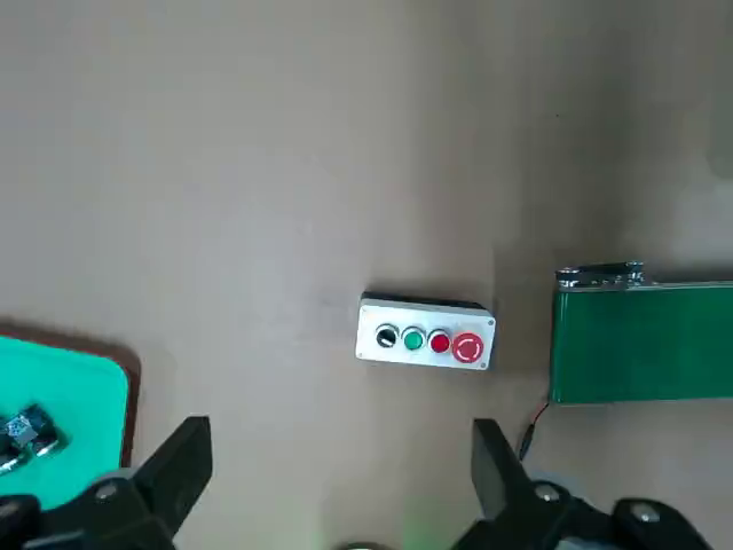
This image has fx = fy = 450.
What's the range from the camera to the surface at x=49, y=385?
A) 159 cm B) 63 cm C) 100 cm
=> B
Depth reading at the surface at x=396, y=102?
A) 120 cm B) 56 cm
=> B
Of the surface at x=420, y=479 and the surface at x=480, y=336, which one is farther from the camera?
A) the surface at x=480, y=336 B) the surface at x=420, y=479
=> B
Tell me the distance from the viewpoint to the surface at x=454, y=257.
A) 27 cm B) 12 cm C) 60 cm
=> C
Check whether the distance from the camera to the surface at x=146, y=123 is below 100 cm.
A) Yes B) No
=> A
